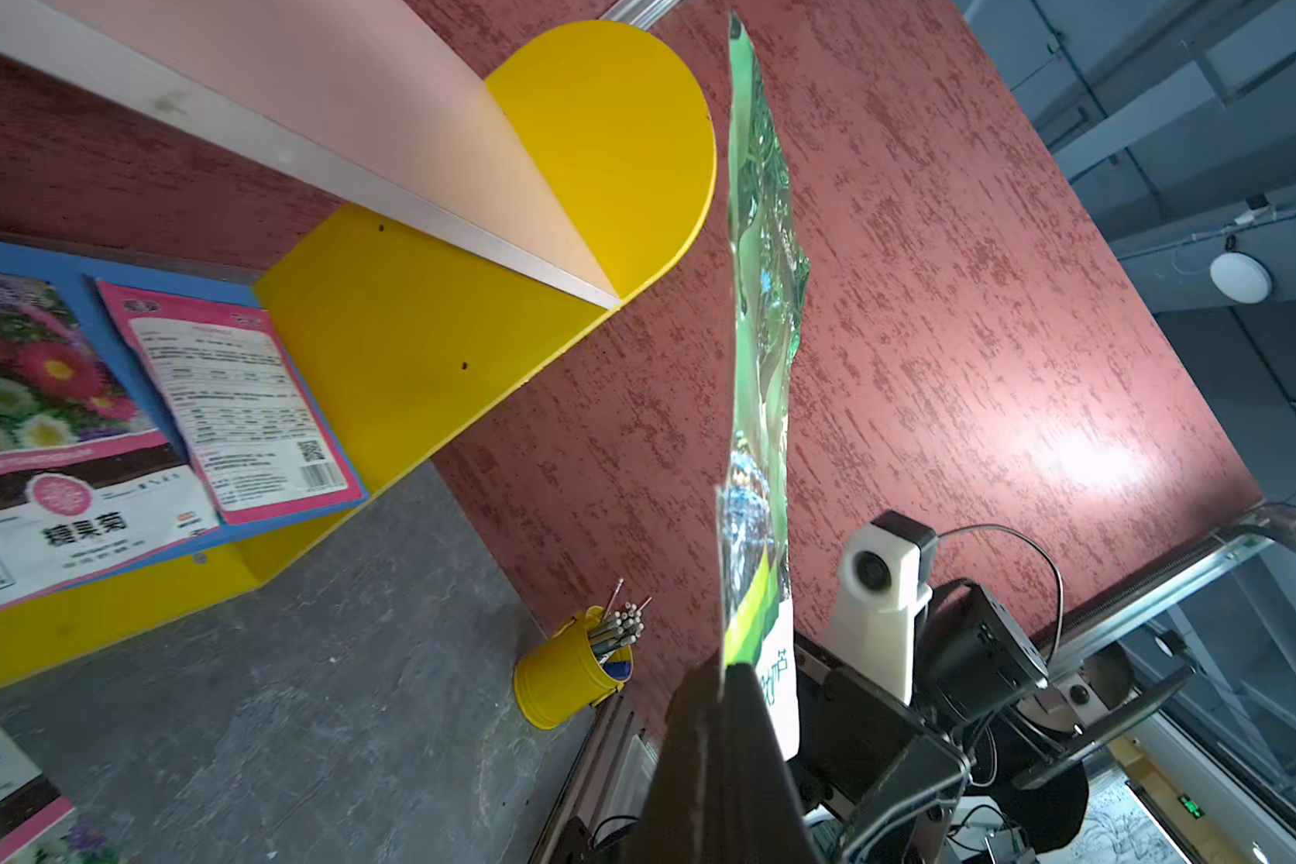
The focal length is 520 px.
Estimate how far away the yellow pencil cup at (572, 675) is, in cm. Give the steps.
Real size ≈ 9.2 cm
Opposite edges: (548, 641), (594, 705)
Apparent size = √((594 - 548)² + (705 - 641)²) = 79 px
Distance from the camera = focal length · real size / apparent size = 520 · 9.2 / 79 = 60.6 cm
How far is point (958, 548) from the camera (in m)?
0.76
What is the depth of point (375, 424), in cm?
43.6
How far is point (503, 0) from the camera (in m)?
0.58
